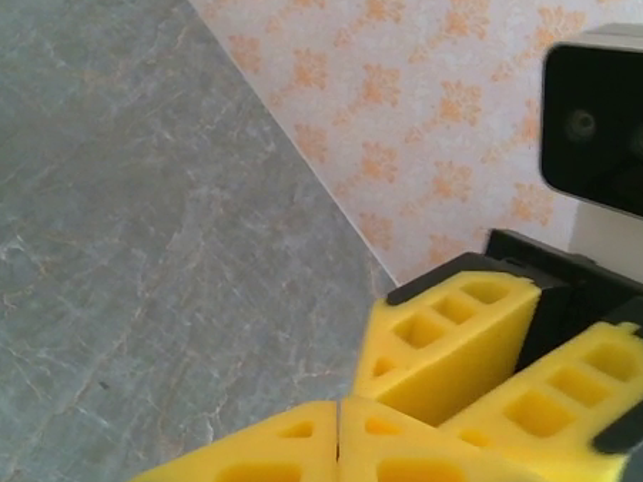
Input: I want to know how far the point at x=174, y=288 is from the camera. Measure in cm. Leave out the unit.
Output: 42.6
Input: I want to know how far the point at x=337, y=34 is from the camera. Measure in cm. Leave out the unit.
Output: 65.5
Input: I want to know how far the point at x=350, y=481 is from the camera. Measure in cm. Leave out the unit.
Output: 6.6
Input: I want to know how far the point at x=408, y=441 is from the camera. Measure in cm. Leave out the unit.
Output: 7.6
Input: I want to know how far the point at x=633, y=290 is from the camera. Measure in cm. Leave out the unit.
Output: 13.6
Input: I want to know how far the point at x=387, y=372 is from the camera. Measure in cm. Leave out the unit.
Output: 11.9
